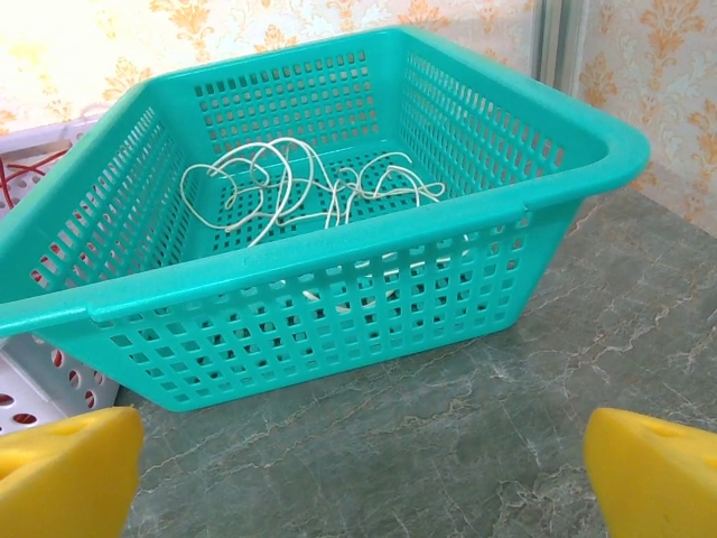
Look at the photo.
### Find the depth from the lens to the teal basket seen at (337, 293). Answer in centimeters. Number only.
16.7

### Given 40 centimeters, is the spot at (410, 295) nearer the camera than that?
Yep

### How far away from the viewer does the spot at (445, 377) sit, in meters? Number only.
0.217

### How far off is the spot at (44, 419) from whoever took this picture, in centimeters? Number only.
18.8

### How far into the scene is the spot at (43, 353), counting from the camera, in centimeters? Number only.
17.6

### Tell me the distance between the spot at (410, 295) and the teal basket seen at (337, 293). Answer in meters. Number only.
0.031

